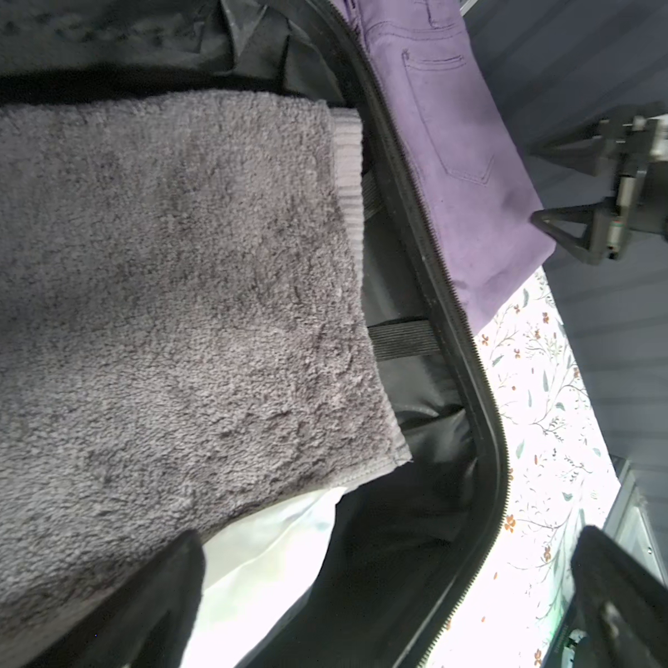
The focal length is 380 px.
Query: Someone facing the camera is told to glance toward the grey terry towel at (114, 367). With 12 o'clock straight ahead, should they glance nearer 9 o'clock or 3 o'clock?
Result: 3 o'clock.
Query: Which way, left or right, should you tell someone standing behind the camera and facing the same way to turn so the purple garment at (482, 200) is straight ahead?
Result: Right.
